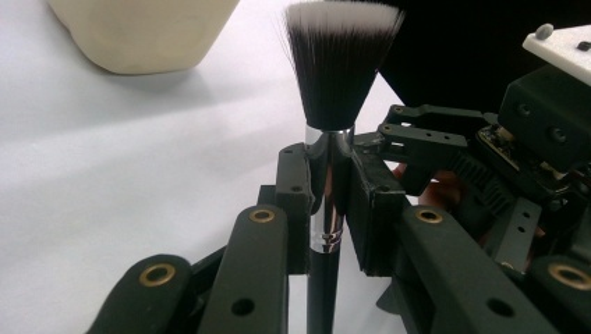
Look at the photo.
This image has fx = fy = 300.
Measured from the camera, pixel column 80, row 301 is 12cm away.
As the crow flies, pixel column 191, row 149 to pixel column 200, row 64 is 8cm.
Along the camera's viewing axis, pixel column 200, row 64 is 24cm out.
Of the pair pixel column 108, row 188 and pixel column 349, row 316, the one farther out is pixel column 349, row 316.
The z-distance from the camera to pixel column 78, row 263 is 13cm.
